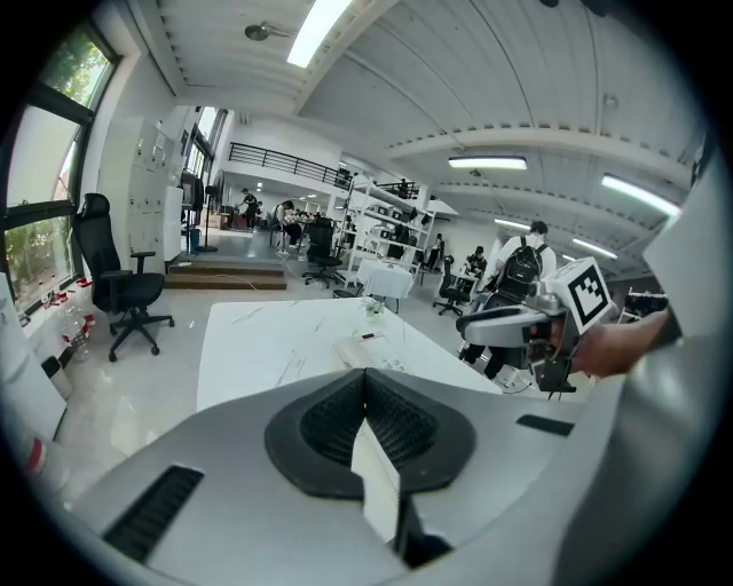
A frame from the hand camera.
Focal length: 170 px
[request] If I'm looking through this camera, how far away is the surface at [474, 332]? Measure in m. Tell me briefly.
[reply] About 0.18 metres from the camera.
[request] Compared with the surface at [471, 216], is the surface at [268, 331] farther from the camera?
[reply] no
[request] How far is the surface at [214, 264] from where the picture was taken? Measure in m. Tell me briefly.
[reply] Estimated at 2.06 metres.
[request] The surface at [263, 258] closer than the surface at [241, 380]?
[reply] no
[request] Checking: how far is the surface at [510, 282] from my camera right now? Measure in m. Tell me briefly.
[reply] Maybe 1.20 metres.
